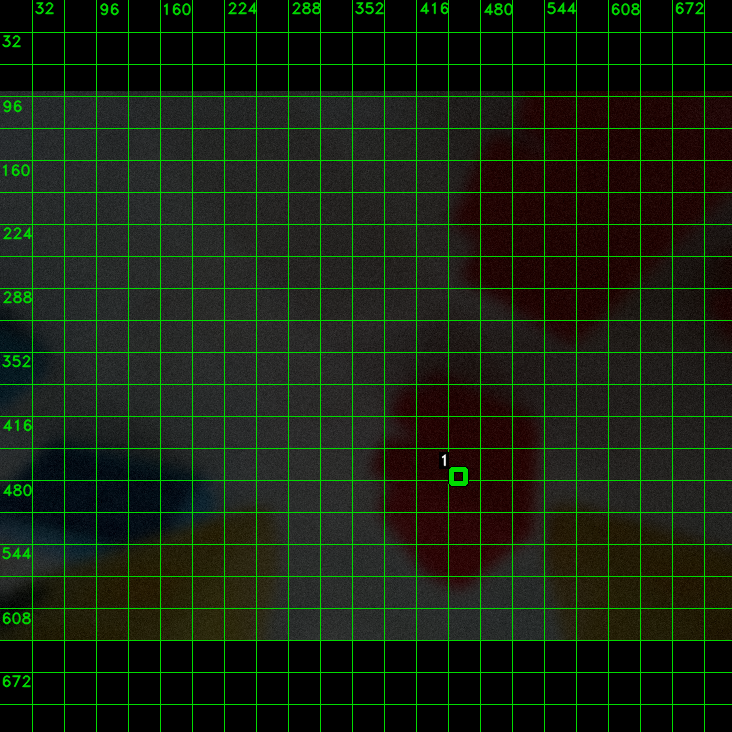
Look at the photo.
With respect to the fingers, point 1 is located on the right.
